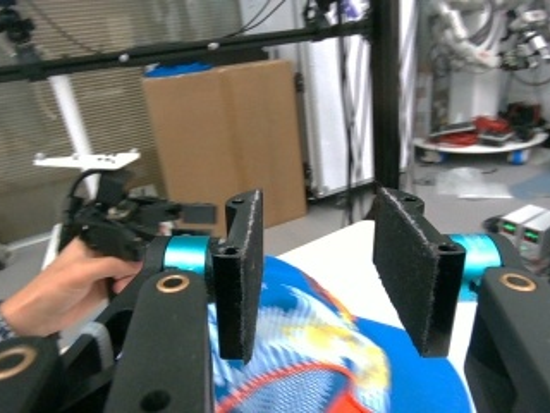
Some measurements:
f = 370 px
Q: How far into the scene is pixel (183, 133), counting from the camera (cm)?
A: ~180.9 cm
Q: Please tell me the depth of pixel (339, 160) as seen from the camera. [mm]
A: ~2121 mm
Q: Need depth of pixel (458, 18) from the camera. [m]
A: ~2.423 m
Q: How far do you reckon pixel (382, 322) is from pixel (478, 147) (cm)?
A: ~259.7 cm
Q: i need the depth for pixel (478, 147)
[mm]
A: ~2637 mm
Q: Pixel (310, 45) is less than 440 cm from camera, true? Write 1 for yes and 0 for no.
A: 1
